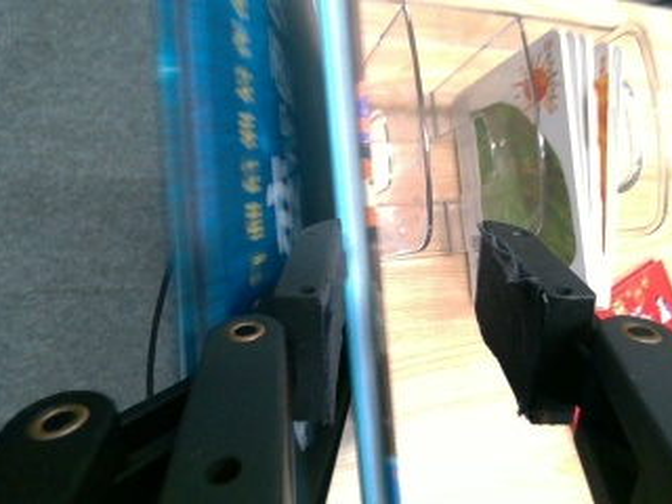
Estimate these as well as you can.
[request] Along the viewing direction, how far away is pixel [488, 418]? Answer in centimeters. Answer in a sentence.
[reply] Seen from the camera, pixel [488, 418] lies at a depth of 39.4 centimeters.
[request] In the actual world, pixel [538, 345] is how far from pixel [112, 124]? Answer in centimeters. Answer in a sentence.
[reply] Going straight from pixel [538, 345] to pixel [112, 124] covers 101.1 centimeters.
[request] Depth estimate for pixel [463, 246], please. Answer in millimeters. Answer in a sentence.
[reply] The range from the camera to pixel [463, 246] is 395 millimeters.
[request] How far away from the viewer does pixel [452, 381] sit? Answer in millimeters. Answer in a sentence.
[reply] From where the picture was taken, pixel [452, 381] is about 387 millimeters away.
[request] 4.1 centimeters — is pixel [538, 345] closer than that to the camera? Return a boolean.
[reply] False
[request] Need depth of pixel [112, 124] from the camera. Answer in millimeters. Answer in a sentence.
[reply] In camera coordinates, pixel [112, 124] has a depth of 929 millimeters.
